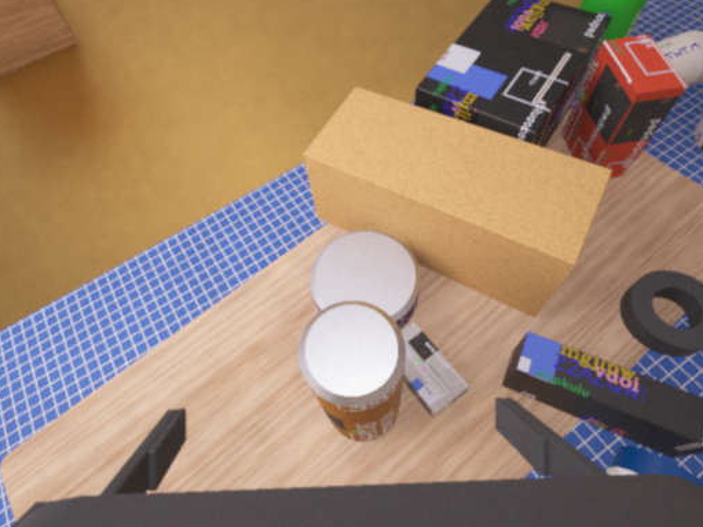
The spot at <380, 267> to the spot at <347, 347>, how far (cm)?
13.7 centimeters
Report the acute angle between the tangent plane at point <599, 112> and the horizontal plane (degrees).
90°
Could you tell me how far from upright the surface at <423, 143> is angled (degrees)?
90°
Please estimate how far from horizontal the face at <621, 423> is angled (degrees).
90°
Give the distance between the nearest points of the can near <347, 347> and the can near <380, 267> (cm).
1.9 centimeters
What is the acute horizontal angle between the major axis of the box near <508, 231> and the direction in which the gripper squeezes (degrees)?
34°
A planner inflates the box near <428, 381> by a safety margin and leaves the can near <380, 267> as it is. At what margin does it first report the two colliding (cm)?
0.4 centimeters
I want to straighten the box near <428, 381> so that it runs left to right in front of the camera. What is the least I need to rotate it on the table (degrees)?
54°
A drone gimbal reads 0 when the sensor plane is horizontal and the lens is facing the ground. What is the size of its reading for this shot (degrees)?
28°
